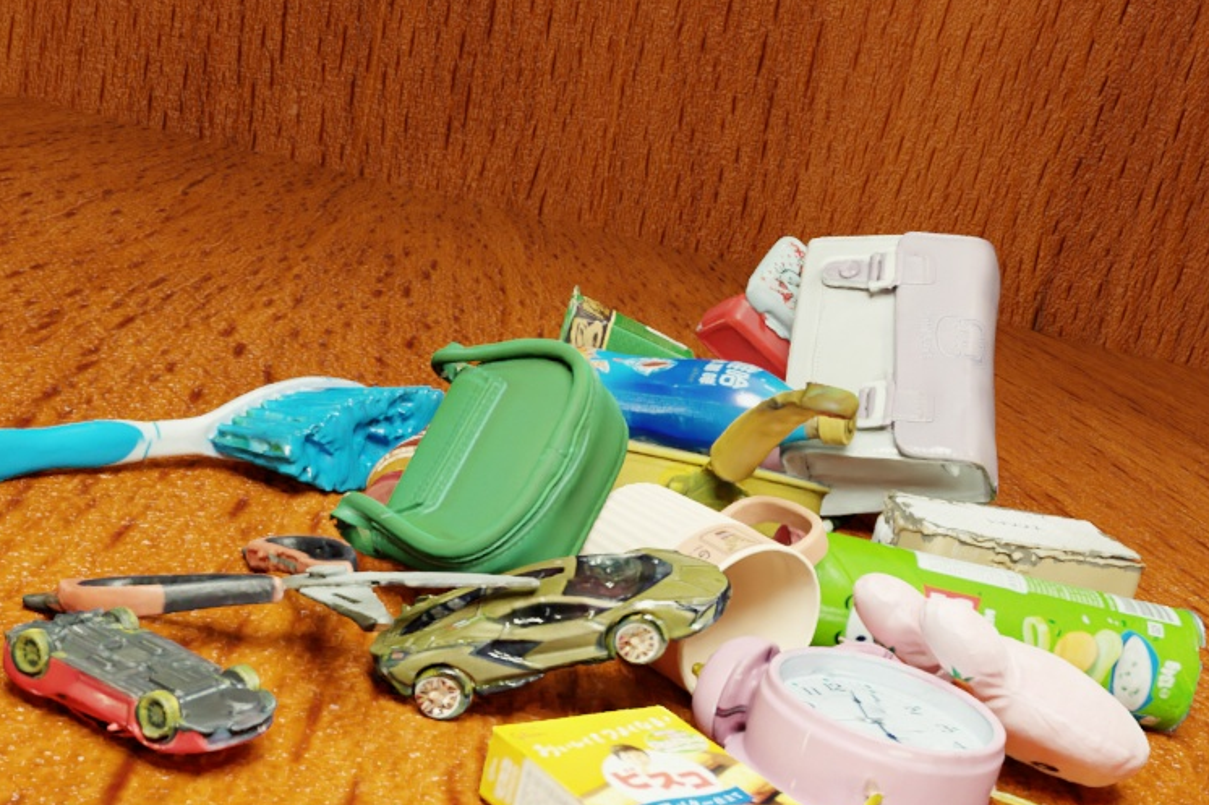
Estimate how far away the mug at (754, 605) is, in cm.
73.8
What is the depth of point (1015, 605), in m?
0.769
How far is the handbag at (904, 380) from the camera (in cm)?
105.2
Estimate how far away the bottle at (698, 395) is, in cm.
99.6
